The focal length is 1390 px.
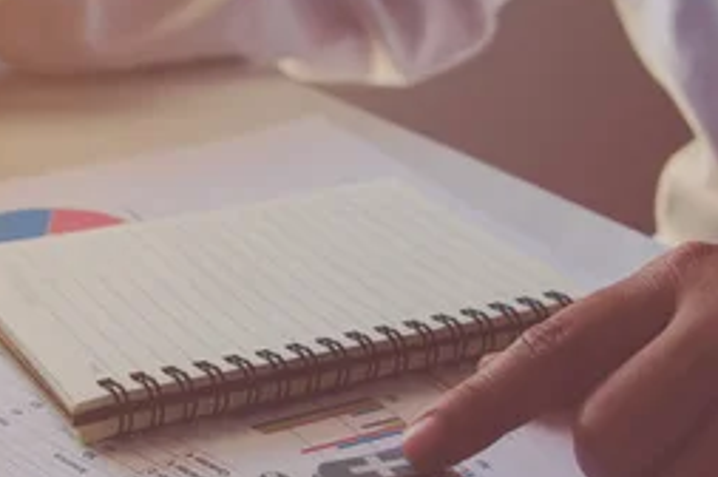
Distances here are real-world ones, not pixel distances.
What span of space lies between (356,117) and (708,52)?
0.19 metres

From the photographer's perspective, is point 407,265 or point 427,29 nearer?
point 407,265

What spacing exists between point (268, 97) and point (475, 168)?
12cm

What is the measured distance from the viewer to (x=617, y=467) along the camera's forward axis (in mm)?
380

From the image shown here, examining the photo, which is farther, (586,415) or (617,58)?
(617,58)

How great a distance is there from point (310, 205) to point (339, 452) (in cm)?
16

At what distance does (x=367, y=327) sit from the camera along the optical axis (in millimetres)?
438

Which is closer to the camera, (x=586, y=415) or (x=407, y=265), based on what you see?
(x=586, y=415)

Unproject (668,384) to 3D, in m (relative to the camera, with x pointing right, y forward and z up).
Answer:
(0.08, 0.38, -0.04)

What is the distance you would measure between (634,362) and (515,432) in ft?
0.16

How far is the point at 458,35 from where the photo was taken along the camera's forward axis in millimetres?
825

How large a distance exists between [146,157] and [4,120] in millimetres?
88

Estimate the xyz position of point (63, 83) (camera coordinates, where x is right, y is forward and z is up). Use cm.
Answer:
(-15, 70, 8)

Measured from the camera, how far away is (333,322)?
1.45 ft

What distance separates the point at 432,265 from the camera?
484 mm

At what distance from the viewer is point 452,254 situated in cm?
49

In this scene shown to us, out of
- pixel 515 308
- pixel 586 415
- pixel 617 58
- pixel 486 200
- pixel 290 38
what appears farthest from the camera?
pixel 617 58

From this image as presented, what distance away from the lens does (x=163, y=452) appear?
39 cm

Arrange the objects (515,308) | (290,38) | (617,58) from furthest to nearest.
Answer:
(617,58)
(290,38)
(515,308)

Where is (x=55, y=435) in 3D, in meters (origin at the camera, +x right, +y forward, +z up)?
(-0.09, 0.39, -0.06)

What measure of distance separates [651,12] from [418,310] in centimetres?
37

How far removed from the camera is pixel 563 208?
1.93 feet

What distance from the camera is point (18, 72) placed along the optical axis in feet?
2.35
